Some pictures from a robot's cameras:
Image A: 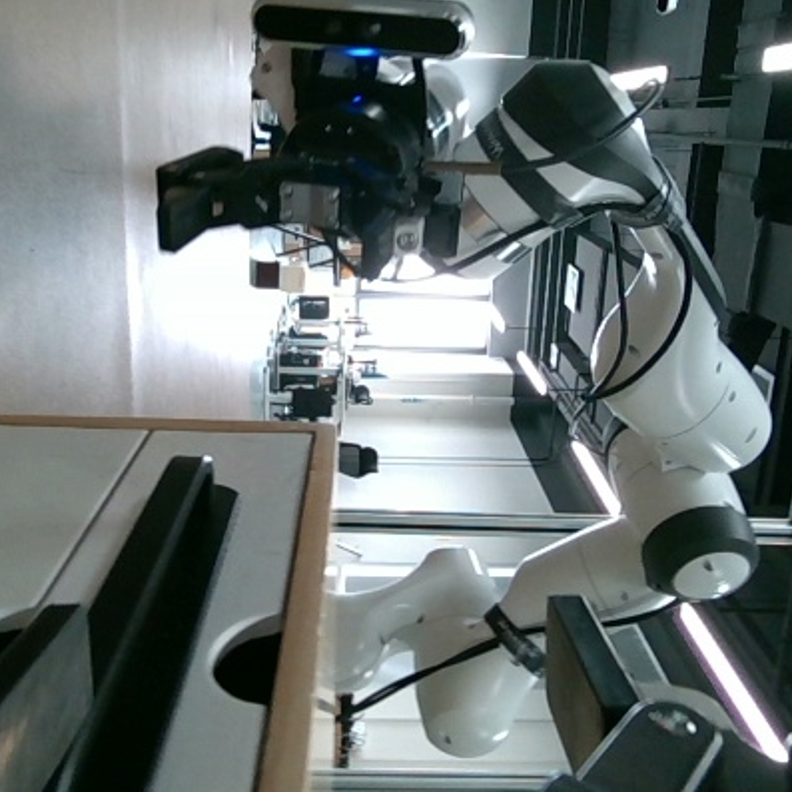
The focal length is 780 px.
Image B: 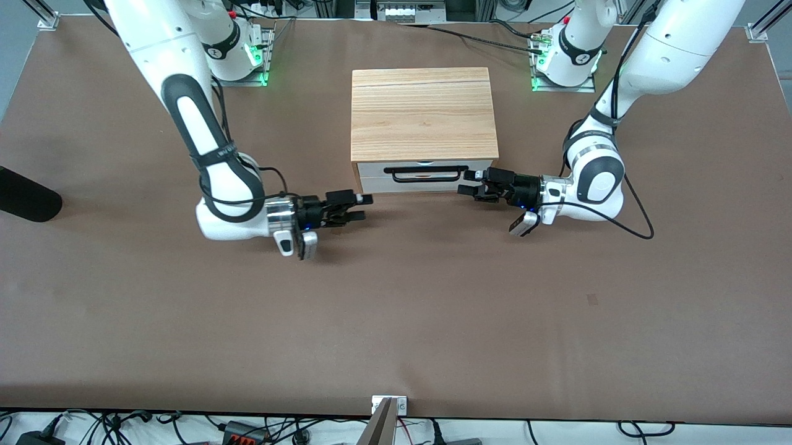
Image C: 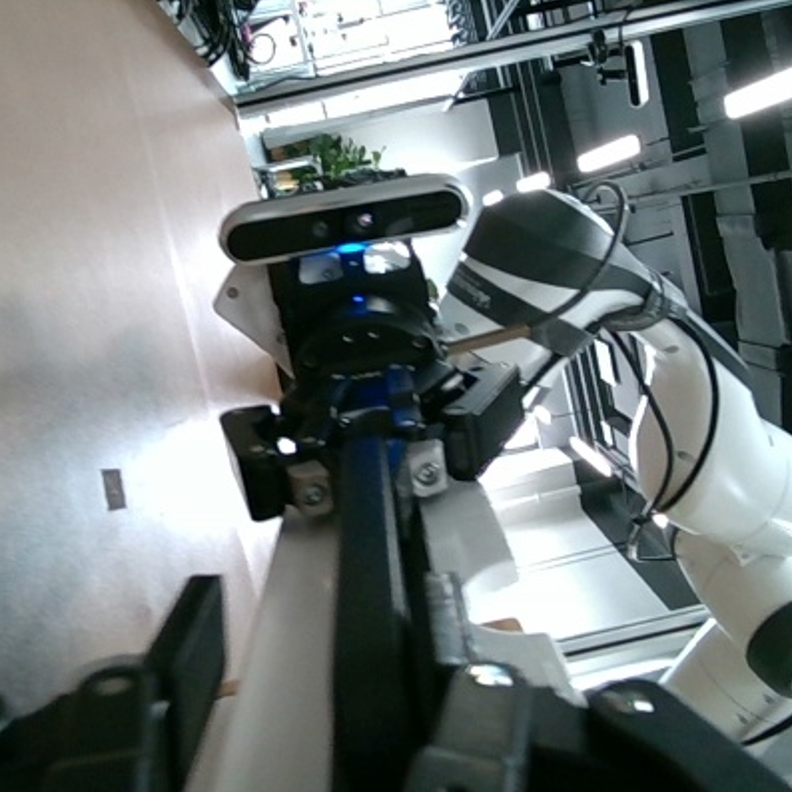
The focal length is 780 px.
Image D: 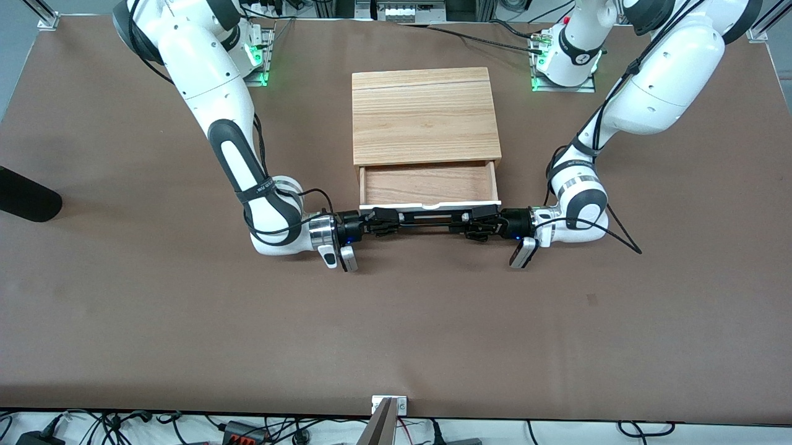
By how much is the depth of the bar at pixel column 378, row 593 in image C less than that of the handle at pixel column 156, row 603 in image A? 7.7 centimeters.
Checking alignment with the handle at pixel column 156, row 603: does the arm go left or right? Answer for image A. Left.
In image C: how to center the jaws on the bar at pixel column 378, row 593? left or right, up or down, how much 1.2 centimeters right; 1.1 centimeters up.
